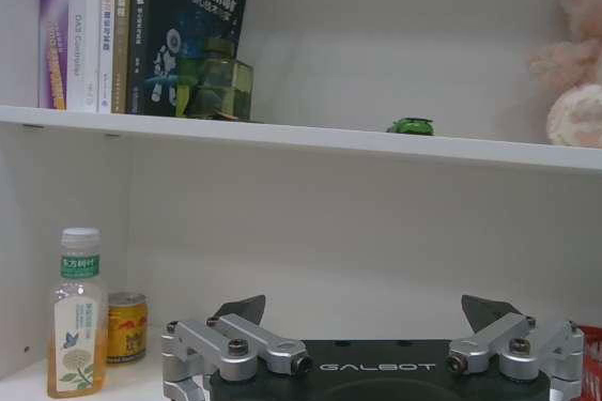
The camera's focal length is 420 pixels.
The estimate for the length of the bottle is 203 millimeters.
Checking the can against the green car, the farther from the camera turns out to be the can.
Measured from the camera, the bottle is 493 millimeters away.
